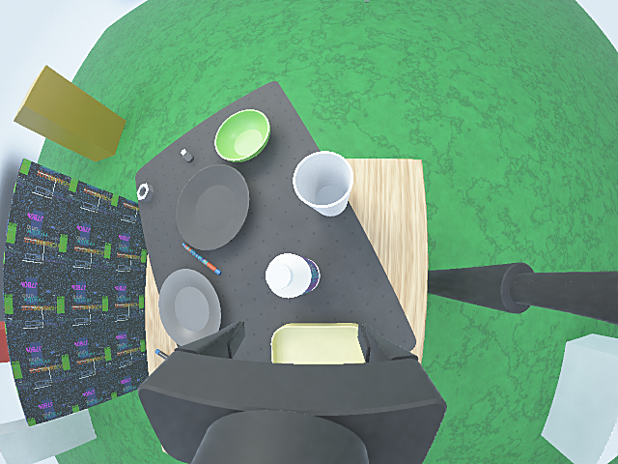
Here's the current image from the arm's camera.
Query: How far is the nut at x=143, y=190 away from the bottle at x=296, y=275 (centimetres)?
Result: 46.3 cm
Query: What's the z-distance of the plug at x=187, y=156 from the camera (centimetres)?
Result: 48.6 cm
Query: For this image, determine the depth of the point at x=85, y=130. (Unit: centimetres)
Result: 119.2 cm
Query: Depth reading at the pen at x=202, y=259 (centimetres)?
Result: 43.9 cm
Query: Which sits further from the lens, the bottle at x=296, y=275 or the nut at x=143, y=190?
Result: the nut
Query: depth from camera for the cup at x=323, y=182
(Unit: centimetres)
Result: 40.6 cm
